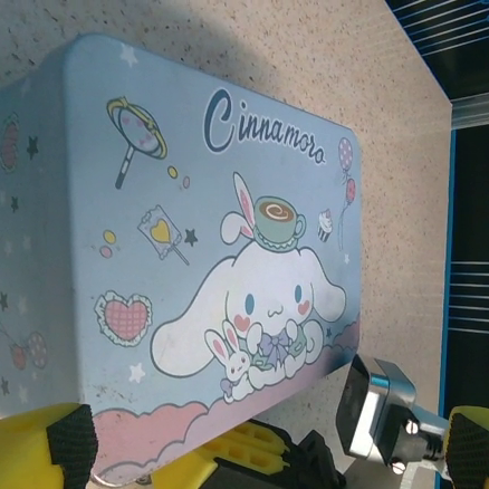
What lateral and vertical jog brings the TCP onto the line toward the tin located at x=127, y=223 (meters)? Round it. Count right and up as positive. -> -0.04, 0.03
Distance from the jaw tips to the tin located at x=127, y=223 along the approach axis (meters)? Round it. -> 0.05
